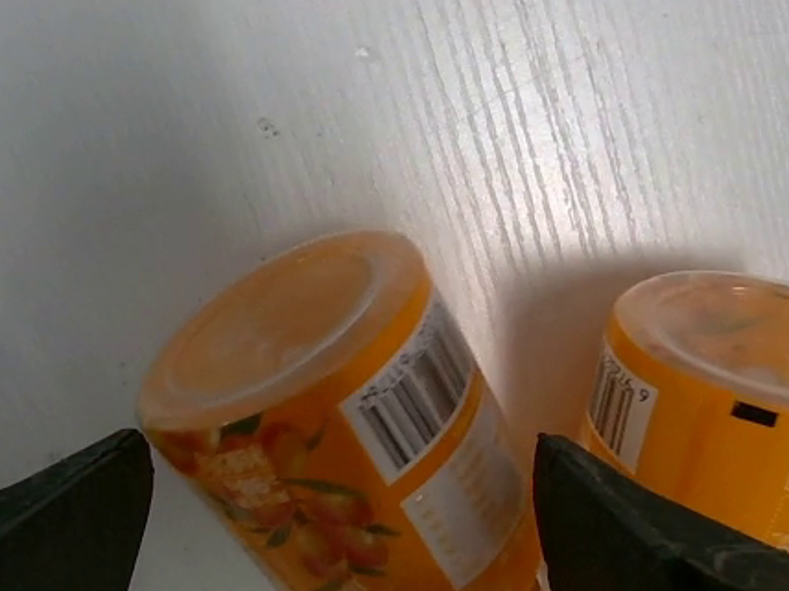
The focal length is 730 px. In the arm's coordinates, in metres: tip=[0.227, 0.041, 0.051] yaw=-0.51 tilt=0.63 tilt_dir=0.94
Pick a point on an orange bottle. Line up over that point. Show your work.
Orange bottle: pixel (323, 402)
Going straight down, the gripper lands at: (337, 449)
Offset right in the image ≈ -0.004 m
Offset up in the image ≈ 0.021 m
Image right, in the arm's axes = (cos(yaw), sin(yaw)) = (cos(-0.51), sin(-0.51)) = (0.873, -0.488)
Image up, in the arm's axes = (-sin(yaw), cos(yaw)) = (0.488, 0.873)
Move = offset right * image right + offset up * image up = -0.004 * (0.873, -0.488) + 0.021 * (0.488, 0.873) = (0.007, 0.020) m
Goal = tip + move = (0.227, 0.041) + (0.007, 0.020) = (0.234, 0.061) m
Distance to move = sqrt(0.007^2 + 0.020^2) = 0.021 m
Lined up before the move (within 0.02 m)? 0.021 >= 0.02, so no
